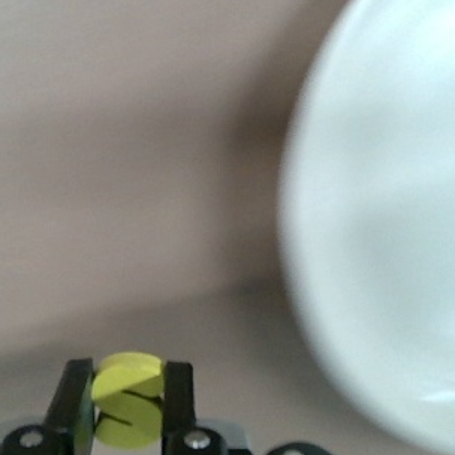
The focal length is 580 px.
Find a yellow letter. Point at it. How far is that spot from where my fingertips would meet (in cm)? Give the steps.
Where the fingertips would meet: at (131, 398), depth ≈ 16.4 cm
Yellow letter: at (130, 400), depth ≈ 14.6 cm
Forward = object depth - fingertip depth = 14.6 - 16.4 = -1.8 cm
Right of the fingertips ≈ 0.1 cm
Down from the fingertips ≈ -0.6 cm
Total distance = √(forward² + right² + down²) = √((-1.8)² + 0.1² + (-0.6)²) = 1.9 cm
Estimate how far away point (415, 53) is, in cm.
19.0
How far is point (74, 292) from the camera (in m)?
0.196
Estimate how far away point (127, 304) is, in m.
0.199
